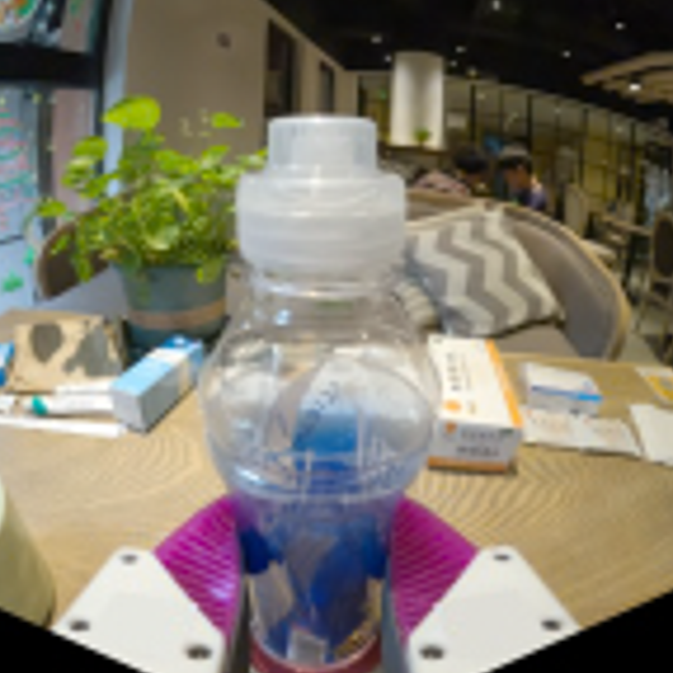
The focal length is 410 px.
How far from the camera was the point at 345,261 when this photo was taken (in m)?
0.082

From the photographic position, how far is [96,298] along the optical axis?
100.5cm

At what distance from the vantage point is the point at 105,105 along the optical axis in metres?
1.396

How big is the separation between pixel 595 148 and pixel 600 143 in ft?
0.428

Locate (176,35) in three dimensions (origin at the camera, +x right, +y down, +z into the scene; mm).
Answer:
(-842, -1628, 1636)

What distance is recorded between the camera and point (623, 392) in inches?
17.68

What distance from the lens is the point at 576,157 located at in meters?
5.016

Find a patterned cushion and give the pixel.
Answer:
(496, 270)

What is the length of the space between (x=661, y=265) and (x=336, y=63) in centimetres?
500.3

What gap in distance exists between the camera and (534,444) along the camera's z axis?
0.358 m

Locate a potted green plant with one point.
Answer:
(148, 204)

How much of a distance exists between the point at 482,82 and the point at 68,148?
214.68 inches

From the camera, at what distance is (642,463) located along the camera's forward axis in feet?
1.055

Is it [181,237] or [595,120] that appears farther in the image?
[595,120]

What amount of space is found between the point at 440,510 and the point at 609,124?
692.6 cm

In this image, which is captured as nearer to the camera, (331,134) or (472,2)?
(331,134)

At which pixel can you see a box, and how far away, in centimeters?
(63, 378), 37.9 centimeters

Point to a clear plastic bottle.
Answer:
(317, 397)

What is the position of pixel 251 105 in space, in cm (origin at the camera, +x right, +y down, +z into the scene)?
(-67.3, -188.0, 292.4)

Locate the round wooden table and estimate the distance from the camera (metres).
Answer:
(120, 491), 0.269 metres

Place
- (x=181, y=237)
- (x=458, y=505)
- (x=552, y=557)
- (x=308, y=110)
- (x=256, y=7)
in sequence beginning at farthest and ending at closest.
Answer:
(x=308, y=110), (x=256, y=7), (x=181, y=237), (x=458, y=505), (x=552, y=557)

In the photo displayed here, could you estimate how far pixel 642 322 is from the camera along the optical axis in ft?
9.592
